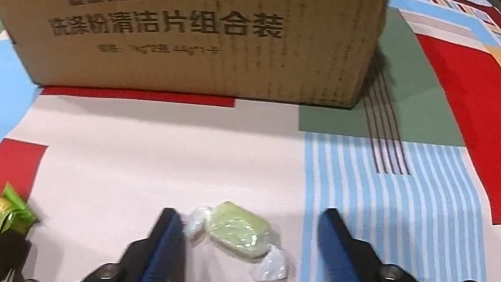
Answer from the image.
The pale green sweet @ (x=238, y=229) is at a depth of 11.2 cm.
Lengthwise, the pale green sweet @ (x=238, y=229) comes in at around 2.7 cm.
